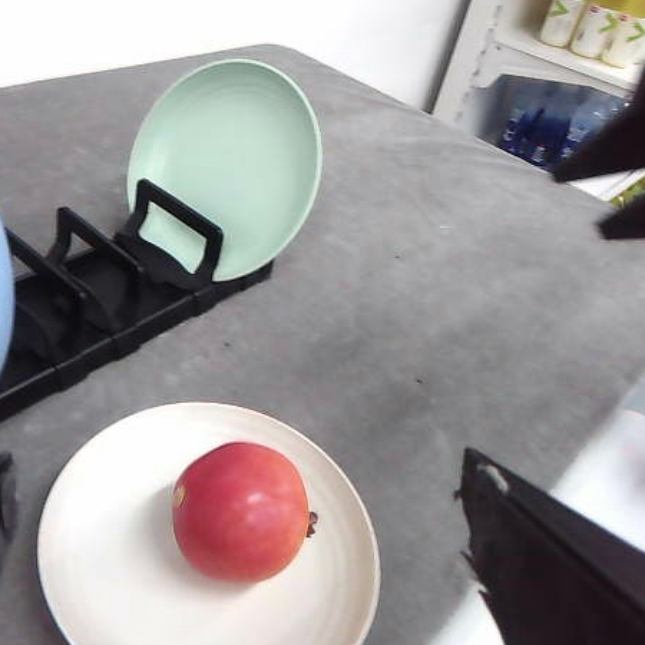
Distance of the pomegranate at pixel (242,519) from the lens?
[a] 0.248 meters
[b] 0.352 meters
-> b
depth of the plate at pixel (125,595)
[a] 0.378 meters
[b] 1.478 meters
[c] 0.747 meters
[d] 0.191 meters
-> a
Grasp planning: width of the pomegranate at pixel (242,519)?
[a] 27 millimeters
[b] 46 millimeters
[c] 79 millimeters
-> c
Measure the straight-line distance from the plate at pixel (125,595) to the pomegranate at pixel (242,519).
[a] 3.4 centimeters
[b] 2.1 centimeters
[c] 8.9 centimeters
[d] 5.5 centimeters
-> c
